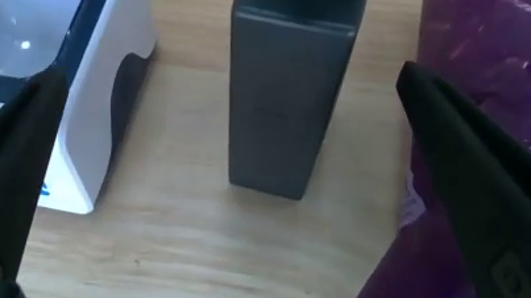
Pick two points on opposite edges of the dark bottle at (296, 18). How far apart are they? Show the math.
True size: about 3.3 cm
Edge pixels: (233, 3), (356, 32)
Size in the image = sqrt((356 - 233)^2 + (32 - 3)^2) = 126 px
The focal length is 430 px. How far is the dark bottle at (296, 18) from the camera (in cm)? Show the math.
Depth = focal length * true size / size in the image = 430 * 3.3 / 126 = 11.3 cm
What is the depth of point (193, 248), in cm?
18.0
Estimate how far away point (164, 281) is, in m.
0.172
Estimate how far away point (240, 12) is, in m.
0.114
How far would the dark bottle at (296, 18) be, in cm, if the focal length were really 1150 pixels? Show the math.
Depth = focal length * true size / size in the image = 1150 * 3.3 / 126 = 30.1 cm
